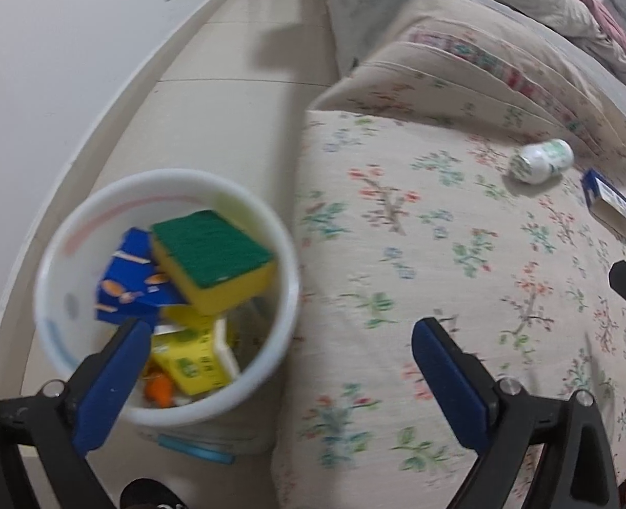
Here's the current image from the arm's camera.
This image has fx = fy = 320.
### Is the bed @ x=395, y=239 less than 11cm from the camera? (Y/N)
N

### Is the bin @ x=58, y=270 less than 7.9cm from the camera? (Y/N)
N

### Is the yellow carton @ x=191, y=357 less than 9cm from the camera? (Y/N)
N

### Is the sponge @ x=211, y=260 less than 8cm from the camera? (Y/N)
N

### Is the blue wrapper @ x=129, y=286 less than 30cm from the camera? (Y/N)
Y

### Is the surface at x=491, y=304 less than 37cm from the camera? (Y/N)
Y

